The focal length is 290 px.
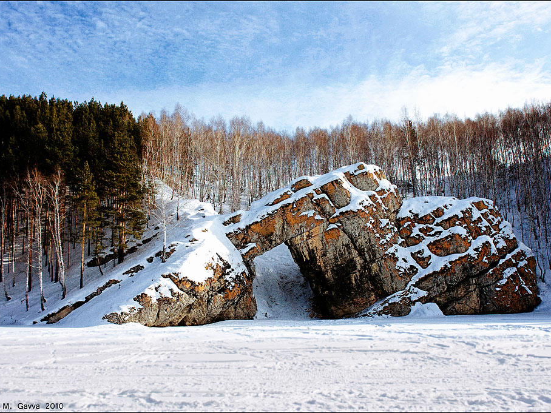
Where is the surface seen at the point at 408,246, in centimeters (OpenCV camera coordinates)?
(939, 283, 2047)

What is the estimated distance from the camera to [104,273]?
23.7 meters

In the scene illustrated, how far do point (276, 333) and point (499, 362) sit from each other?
553 cm

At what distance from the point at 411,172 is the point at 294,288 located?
23063 mm

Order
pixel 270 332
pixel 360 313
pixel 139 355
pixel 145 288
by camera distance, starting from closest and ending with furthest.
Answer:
pixel 139 355 → pixel 270 332 → pixel 145 288 → pixel 360 313

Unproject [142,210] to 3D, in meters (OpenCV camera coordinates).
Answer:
(-12.21, 0.34, 27.19)

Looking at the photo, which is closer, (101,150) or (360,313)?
(360,313)

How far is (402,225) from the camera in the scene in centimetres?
2119

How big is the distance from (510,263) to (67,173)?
34.2 m

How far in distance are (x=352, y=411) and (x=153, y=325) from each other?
13152mm

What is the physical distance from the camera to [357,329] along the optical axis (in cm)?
973

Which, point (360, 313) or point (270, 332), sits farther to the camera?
point (360, 313)

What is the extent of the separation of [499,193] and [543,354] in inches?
1398

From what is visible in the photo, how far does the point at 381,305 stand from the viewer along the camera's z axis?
60.7 feet

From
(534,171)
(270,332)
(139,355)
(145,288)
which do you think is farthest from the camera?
(534,171)

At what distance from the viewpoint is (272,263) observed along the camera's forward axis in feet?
86.2

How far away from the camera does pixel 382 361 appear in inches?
240

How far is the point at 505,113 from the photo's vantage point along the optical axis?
127 feet

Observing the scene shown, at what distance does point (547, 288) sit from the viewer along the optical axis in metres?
20.2

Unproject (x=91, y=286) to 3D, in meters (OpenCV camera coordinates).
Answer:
(-11.65, 5.10, 18.89)

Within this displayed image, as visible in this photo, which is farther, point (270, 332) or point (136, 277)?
point (136, 277)

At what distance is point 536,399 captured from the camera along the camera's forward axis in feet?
15.0

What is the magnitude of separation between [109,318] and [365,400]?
1332 cm
